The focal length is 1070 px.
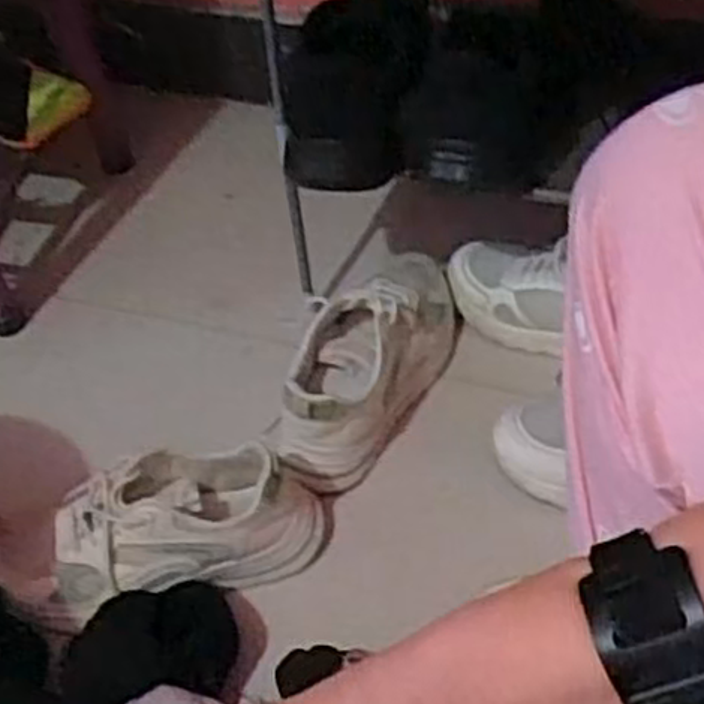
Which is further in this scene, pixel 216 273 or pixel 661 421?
pixel 216 273

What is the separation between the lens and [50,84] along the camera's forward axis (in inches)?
44.46

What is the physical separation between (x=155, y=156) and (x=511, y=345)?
0.541 metres

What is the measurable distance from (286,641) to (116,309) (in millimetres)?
421

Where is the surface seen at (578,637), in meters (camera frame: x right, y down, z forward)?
(0.073, 0.091, 0.338)

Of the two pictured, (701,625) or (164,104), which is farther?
(164,104)

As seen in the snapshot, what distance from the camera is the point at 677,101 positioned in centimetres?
40.2

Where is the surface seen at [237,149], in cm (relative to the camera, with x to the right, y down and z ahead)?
(-13.4, -23.7, 125.1)

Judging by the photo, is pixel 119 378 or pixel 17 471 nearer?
pixel 17 471

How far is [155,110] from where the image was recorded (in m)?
1.285

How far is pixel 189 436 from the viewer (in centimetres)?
104.4

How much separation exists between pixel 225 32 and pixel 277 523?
689 mm

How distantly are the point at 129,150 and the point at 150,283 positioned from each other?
248 mm

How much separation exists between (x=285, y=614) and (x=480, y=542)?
0.158 metres

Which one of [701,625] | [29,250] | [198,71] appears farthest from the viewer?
[198,71]

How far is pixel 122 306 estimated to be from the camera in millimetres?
1063

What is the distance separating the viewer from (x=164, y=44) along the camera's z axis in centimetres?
129.5

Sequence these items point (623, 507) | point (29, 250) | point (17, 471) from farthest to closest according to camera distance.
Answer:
point (29, 250)
point (17, 471)
point (623, 507)

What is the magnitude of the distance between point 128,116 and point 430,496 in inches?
25.37

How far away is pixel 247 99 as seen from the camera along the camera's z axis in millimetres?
1353

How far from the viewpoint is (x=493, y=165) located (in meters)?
0.831

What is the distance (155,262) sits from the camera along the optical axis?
3.618 ft

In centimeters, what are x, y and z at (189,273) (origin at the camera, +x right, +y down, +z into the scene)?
(-16.5, -8.0, 108.7)
